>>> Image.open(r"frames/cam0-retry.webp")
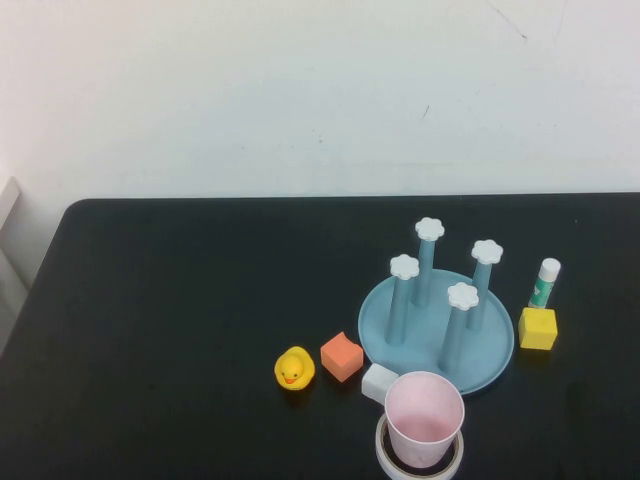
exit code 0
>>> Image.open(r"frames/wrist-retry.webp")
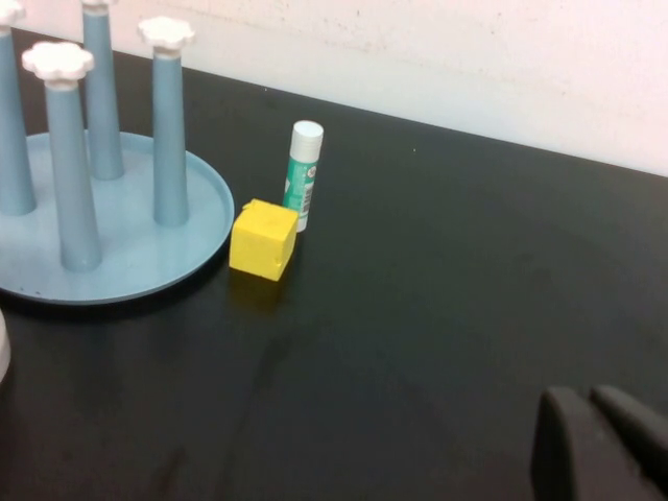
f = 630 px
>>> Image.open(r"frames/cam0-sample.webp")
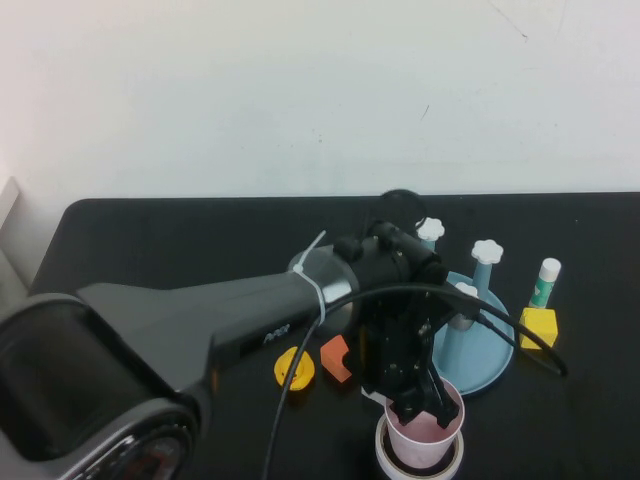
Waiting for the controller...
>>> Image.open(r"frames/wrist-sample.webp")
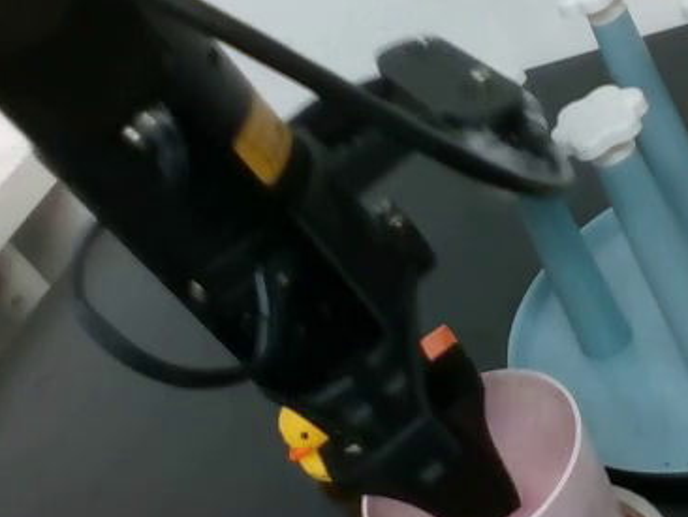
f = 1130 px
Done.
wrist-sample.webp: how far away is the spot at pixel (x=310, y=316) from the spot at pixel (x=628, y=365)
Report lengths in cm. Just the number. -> 20.2
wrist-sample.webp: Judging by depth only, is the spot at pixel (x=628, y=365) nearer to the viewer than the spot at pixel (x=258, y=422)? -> yes
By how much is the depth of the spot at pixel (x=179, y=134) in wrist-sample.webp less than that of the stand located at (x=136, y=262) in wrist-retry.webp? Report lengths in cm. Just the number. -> 13.1
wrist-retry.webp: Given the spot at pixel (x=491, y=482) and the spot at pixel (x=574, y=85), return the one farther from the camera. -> spot at pixel (x=574, y=85)
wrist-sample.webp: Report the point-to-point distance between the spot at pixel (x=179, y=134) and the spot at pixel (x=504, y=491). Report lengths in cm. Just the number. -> 15.7
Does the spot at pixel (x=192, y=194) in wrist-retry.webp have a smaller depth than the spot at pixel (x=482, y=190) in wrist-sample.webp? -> yes
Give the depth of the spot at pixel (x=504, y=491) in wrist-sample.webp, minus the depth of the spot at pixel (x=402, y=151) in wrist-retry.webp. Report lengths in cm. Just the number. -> -22.2
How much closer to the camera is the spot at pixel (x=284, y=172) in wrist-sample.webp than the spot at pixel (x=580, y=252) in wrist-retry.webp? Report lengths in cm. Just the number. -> 21.8
